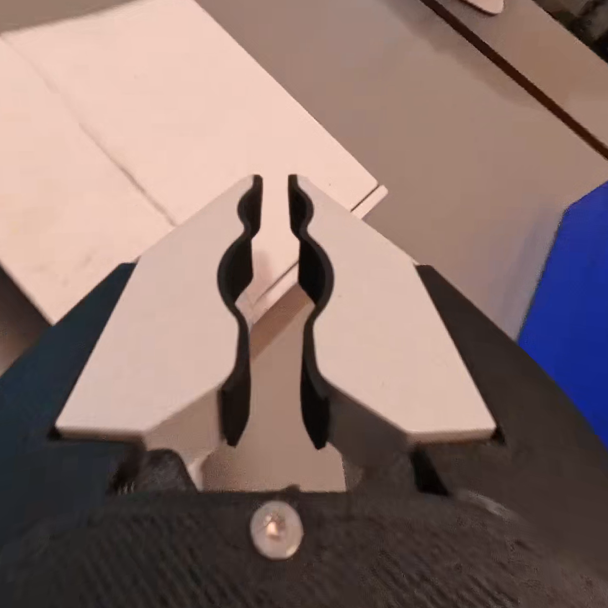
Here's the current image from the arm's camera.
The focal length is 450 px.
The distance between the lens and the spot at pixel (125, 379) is 72 millimeters.
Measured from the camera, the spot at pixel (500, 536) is 57 millimeters away.
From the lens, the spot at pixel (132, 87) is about 176 millimeters away.
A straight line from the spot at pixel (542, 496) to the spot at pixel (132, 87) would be 193 millimeters long.
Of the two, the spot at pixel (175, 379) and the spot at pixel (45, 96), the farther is the spot at pixel (45, 96).
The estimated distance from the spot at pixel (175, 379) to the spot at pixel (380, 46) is 367 millimeters.
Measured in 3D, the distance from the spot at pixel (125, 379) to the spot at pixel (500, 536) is 54 millimeters.
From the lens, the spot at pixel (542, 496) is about 64 millimeters away.
